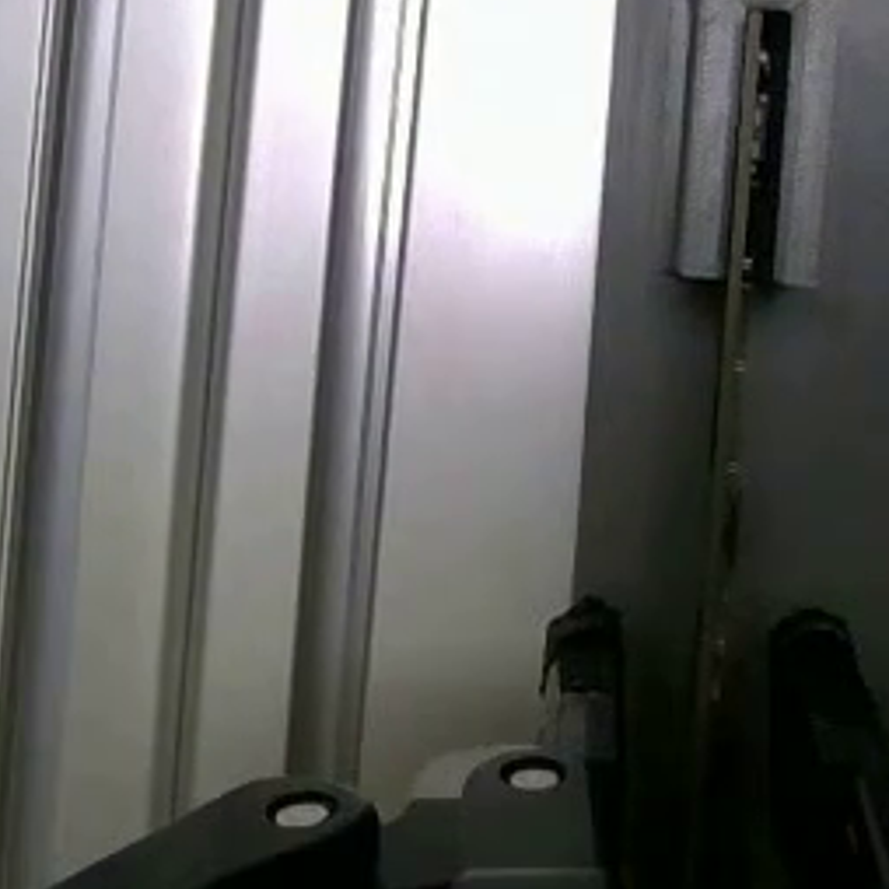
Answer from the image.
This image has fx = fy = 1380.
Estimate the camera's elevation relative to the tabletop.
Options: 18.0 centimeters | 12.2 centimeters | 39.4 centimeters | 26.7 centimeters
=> 18.0 centimeters
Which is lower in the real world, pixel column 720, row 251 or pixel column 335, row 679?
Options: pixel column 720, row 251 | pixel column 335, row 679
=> pixel column 335, row 679
